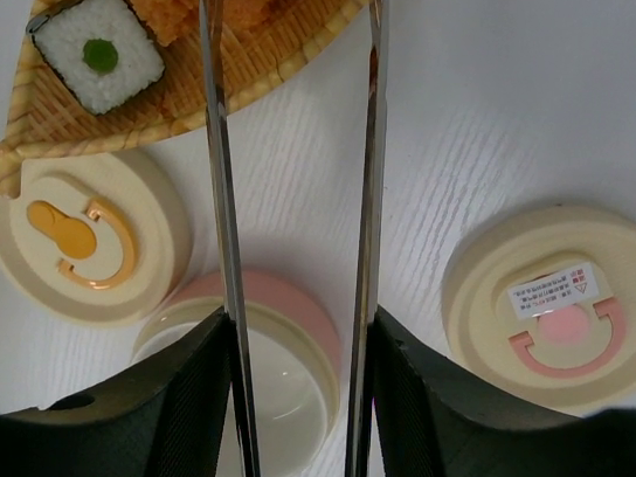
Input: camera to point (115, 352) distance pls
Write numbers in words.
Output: thirty centimetres
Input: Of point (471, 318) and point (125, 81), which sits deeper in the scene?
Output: point (471, 318)
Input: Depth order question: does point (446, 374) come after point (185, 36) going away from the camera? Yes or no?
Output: no
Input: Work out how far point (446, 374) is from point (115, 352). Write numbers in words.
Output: twenty-seven centimetres
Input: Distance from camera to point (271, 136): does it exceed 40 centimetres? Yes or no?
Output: no
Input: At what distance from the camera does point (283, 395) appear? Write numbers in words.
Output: twenty-eight centimetres
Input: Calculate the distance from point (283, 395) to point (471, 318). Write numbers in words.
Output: twelve centimetres
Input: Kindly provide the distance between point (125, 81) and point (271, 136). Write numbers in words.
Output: seven centimetres
